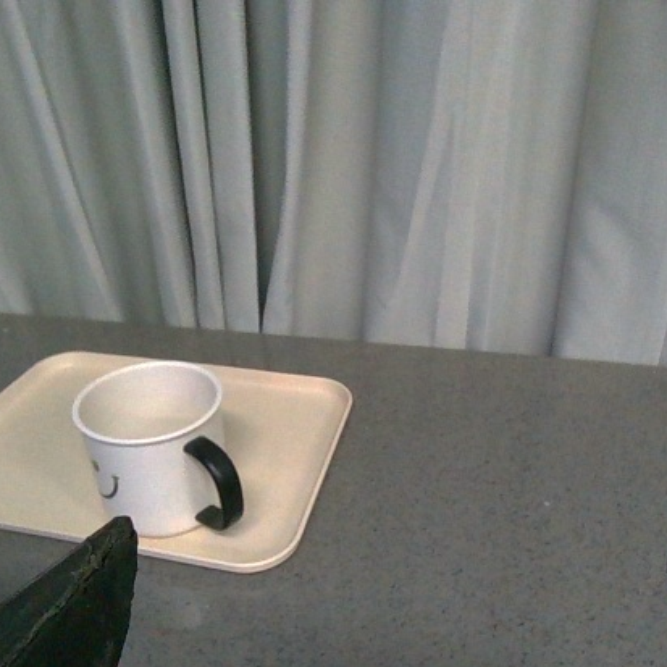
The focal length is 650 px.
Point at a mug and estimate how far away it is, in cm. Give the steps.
Pixel: (147, 419)
Edges: (139, 363), (173, 533)
Span in the image = √((173 - 139)² + (533 - 363)²) = 173 px
Actual span ≈ 11.9 cm
Distance = focal length · actual span / span in the image = 650 · 11.9 / 173 = 44.7 cm
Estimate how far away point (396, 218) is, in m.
0.57
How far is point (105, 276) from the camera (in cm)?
68.9
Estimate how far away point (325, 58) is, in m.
0.53
